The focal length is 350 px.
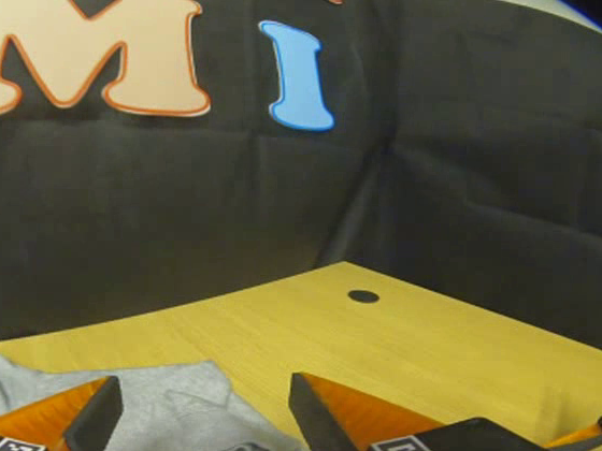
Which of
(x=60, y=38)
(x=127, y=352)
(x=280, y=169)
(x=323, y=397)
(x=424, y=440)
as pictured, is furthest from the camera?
(x=280, y=169)

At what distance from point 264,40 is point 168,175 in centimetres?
28.7

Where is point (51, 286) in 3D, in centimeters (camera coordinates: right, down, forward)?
(-32.6, 8.7, 35.8)

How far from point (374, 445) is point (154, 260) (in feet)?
1.427

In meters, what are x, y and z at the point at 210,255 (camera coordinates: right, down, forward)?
(-0.140, 0.052, 0.515)

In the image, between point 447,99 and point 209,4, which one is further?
point 447,99

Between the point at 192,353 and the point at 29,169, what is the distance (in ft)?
1.124

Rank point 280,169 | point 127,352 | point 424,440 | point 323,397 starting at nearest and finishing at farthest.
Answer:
point 424,440
point 323,397
point 127,352
point 280,169

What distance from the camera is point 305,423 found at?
11.9cm

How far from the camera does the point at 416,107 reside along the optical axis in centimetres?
73.4

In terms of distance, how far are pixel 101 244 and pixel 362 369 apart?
1.283ft

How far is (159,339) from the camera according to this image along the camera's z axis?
412mm

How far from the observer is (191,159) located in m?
0.435

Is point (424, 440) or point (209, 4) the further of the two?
point (209, 4)

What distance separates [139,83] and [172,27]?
10.5cm

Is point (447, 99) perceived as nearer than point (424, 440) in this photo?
No

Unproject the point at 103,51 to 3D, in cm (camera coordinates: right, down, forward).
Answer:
(-21.1, -24.6, 30.9)

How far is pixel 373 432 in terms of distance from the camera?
8.5 centimetres

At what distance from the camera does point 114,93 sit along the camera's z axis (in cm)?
34.2

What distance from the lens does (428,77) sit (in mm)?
699

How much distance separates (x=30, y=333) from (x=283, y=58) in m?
0.614

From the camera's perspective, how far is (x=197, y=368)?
1.118 feet

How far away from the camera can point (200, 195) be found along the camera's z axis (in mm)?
465
